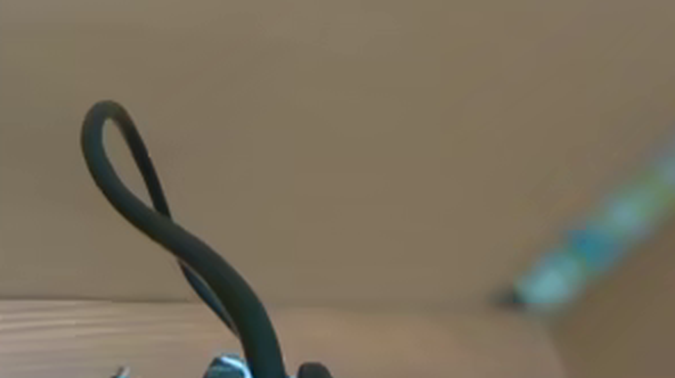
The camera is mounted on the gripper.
Prompt: Which one is more distant from the lens: the surface at (648, 14) or the surface at (188, 48)?
Response: the surface at (648, 14)

Prompt: Which one is more distant from the lens: the surface at (144, 21) or the surface at (589, 215)?
Response: the surface at (589, 215)

Prompt: Which one is more distant from the lens: the surface at (655, 222) or the surface at (21, 89)?
Response: the surface at (655, 222)

